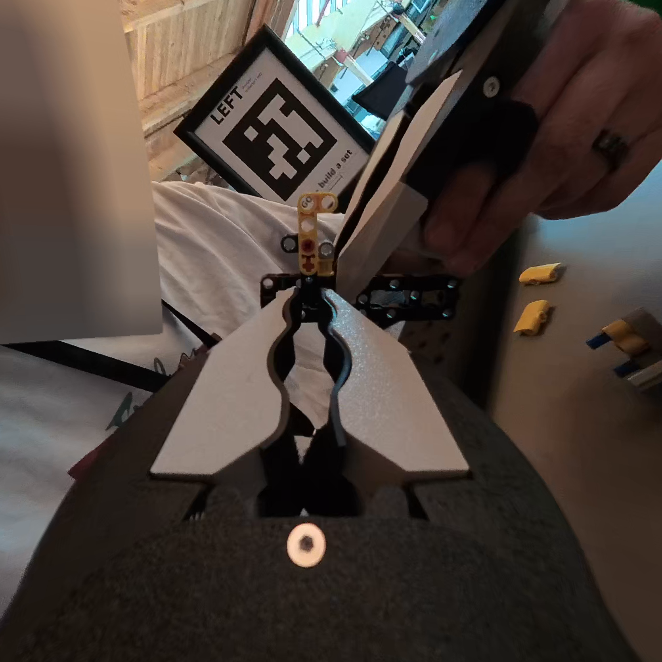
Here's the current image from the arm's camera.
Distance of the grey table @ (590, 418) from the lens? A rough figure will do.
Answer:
~15 cm
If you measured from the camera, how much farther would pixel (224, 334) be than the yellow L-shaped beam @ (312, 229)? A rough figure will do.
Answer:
~16 cm
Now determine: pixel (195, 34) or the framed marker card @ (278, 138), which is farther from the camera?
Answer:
Pixel (195, 34)
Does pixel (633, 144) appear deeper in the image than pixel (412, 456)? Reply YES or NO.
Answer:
YES
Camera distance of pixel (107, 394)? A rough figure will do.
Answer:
~25 cm
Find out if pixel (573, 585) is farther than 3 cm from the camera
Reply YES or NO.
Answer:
YES
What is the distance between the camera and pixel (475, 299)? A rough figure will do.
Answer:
~25 cm
